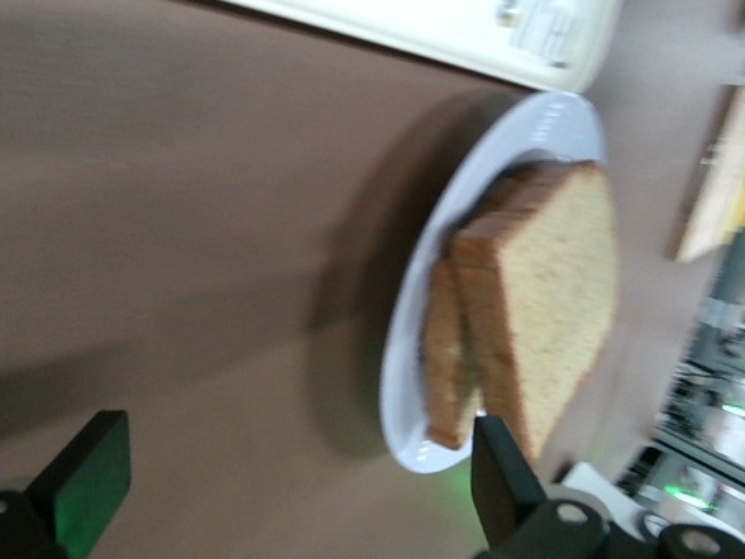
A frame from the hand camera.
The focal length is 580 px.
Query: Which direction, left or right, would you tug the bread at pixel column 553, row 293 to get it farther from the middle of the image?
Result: Right.
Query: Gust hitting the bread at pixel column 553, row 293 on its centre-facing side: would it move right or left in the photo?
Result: Right.
